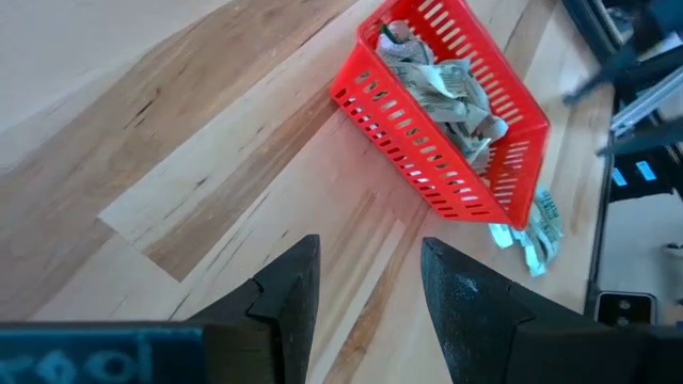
<question>left/right distance from the fingertips to the bright red low-walled plastic basket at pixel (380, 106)
[cm]</question>
<answer>1 centimetre right</answer>
<question>how far up or down should you move the gripper, in its own frame, to line up on the bright red low-walled plastic basket? [cm]</question>
<answer>4 centimetres up</answer>
<question>How far back from the lens is the bright red low-walled plastic basket? [cm]</question>
<answer>19 centimetres</answer>
